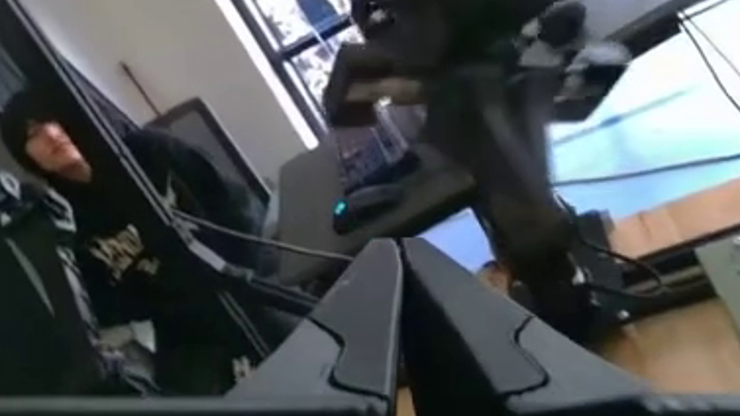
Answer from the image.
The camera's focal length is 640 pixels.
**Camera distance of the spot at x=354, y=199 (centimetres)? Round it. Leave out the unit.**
105

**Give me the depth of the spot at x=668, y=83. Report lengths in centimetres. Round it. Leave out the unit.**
301

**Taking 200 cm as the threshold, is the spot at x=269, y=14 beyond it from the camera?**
yes

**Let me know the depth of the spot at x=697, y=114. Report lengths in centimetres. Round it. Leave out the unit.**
264

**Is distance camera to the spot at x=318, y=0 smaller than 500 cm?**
yes

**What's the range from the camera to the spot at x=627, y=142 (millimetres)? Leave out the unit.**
2781

